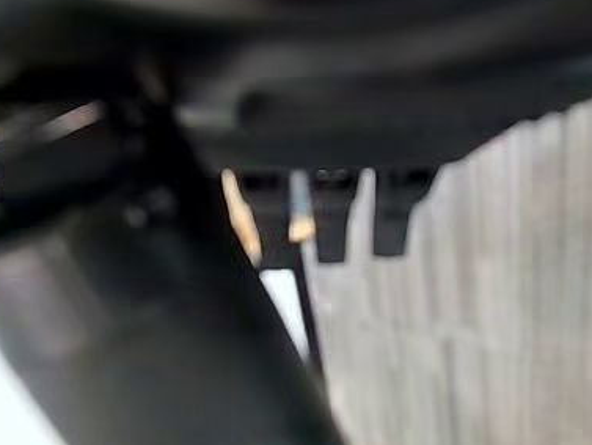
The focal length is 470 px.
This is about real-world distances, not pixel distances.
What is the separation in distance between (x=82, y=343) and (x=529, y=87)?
0.07 meters

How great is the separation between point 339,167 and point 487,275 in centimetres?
78.3

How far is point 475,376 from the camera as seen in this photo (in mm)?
871

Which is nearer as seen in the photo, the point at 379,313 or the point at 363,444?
the point at 379,313

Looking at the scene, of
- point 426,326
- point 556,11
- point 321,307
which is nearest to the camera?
point 556,11

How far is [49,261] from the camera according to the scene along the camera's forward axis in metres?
0.06

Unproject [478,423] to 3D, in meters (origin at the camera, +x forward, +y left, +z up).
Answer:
(0.895, -0.366, -0.404)

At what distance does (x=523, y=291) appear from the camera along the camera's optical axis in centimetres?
74.8

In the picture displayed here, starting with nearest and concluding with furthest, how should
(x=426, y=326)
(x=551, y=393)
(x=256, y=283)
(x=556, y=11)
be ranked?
(x=556, y=11), (x=256, y=283), (x=551, y=393), (x=426, y=326)

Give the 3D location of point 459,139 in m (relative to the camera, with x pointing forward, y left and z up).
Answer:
(0.078, -0.027, 0.014)

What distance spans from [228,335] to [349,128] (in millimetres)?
38

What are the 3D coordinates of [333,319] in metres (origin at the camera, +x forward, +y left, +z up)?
(1.183, -0.096, -0.249)

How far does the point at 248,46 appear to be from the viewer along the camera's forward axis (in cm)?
5.7

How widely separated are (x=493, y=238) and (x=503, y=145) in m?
0.15

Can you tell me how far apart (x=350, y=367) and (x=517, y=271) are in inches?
22.29

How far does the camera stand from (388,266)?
985 millimetres

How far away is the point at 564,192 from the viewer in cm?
66.0

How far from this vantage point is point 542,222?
2.287 ft

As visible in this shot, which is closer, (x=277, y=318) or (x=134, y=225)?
(x=134, y=225)

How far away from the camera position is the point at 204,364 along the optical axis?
7.3 cm

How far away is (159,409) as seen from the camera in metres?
0.07

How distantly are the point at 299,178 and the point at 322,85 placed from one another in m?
0.11

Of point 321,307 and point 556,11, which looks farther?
point 321,307
